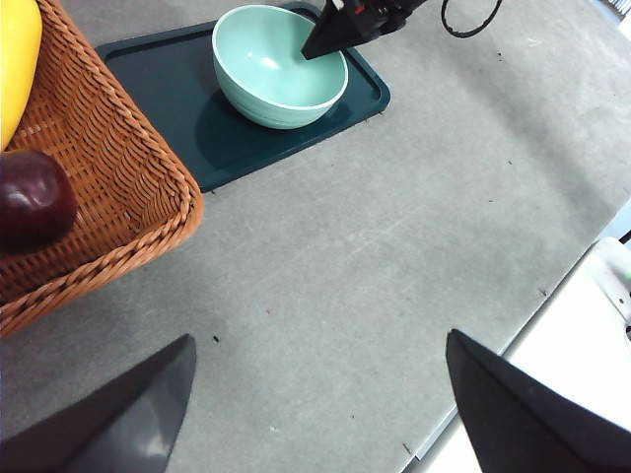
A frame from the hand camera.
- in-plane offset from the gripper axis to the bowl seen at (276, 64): 4.7 cm to the left, then 7.6 cm up
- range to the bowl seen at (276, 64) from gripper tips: 38.5 cm
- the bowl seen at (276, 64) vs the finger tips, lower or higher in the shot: higher
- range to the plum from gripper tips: 21.5 cm
